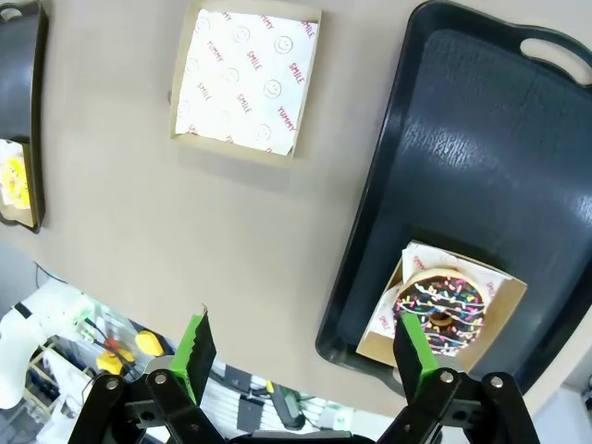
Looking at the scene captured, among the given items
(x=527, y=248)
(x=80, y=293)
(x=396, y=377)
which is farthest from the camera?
(x=80, y=293)

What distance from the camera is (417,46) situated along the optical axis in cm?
23.7

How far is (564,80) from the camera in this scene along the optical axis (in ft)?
0.698

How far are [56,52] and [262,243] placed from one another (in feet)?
1.334

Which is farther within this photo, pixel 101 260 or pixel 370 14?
pixel 101 260

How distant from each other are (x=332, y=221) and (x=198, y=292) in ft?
0.683

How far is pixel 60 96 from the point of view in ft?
1.205

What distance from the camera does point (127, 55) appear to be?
32.0 centimetres

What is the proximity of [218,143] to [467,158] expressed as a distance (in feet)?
0.787

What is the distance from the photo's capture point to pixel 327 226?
33.9 cm

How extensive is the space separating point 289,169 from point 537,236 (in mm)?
260

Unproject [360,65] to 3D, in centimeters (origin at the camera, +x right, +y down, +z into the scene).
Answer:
(5.6, -14.6, 26.9)

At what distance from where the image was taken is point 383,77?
268mm

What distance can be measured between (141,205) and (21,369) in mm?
542

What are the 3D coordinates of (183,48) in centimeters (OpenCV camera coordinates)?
(-10.9, -17.5, 27.9)

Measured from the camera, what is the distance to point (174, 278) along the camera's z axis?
42.7 centimetres

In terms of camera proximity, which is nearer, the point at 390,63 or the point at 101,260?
the point at 390,63

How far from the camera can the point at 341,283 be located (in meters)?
0.331

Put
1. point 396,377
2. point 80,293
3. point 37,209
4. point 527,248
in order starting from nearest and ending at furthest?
point 527,248, point 396,377, point 37,209, point 80,293

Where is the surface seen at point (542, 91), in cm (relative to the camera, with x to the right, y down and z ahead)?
(22.0, -12.5, 22.5)

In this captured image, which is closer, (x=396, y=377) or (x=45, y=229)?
(x=396, y=377)

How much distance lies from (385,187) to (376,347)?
0.167 metres

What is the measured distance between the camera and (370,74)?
270mm
